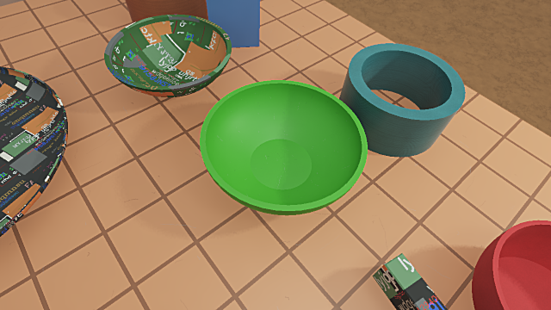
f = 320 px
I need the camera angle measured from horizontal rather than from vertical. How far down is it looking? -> 54 degrees
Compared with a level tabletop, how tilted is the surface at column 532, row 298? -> 0 degrees
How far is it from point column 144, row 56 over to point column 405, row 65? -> 255 mm
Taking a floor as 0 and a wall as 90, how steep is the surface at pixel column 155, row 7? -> 90 degrees
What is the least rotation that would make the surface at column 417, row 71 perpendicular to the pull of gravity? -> 90 degrees
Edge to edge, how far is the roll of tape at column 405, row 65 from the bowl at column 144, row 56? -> 106 mm
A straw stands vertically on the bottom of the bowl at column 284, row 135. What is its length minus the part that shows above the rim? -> 36 mm
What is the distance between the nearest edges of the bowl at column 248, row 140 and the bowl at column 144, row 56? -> 26 mm
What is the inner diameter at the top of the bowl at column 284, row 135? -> 116 mm
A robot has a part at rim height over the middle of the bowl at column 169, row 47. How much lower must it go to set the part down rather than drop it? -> 33 mm
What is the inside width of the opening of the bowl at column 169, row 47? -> 104 mm
